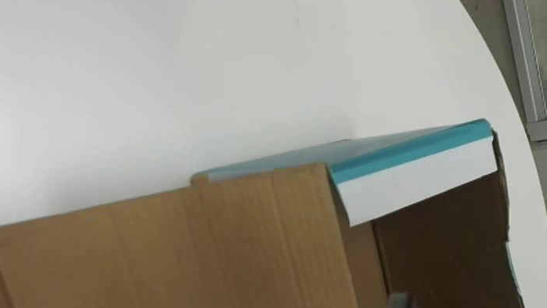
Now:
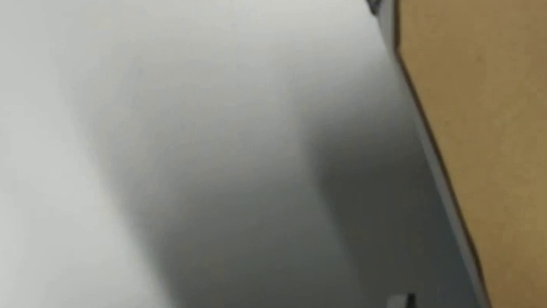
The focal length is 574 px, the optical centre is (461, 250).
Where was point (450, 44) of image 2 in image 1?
[44, 273]
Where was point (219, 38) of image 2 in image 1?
[4, 189]
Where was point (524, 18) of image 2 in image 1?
[116, 253]
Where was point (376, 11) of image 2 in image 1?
out of view
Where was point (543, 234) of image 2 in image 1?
out of view
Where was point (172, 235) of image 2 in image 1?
out of view
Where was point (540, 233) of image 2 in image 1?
out of view
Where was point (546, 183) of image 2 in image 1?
out of view
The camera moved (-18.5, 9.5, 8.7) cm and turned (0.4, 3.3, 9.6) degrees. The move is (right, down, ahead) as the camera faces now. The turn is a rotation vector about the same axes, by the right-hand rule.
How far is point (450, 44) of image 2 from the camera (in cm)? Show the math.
Same point in image 1: (44, 273)
Lens distortion: small
With the camera's turn undone = (44, 273) rotated by (-0.4, -3.3, -9.6) degrees = (2, 353)
Parallax in x = 2 − 450 = -448 px
Pixels from centre = 2 − 461 = -459 px
Depth = (focal length × move right − pixels from centre × move ahead) ÷ parallax = (574 × (-18.5) − (-459) × 8.7) ÷ (-448) = (-10619 − (-3993.3)) ÷ (-448) = -6625.7 ÷ (-448) = 14.8 cm
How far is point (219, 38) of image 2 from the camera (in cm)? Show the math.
Same point in image 1: (4, 189)
Lens distortion: small
With the camera's turn undone = (4, 189) rotated by (-0.4, -3.3, -9.6) degrees = (-56, 274)
Parallax in x = -56 − 219 = -275 px
Pixels from centre = -56 − 461 = -517 px
Depth = (focal length × move right − pixels from centre × move ahead) ÷ parallax = (574 × (-18.5) − (-517) × 8.7) ÷ (-275) = (-10619 − (-4497.9)) ÷ (-275) = -6121.1 ÷ (-275) = 22.3 cm
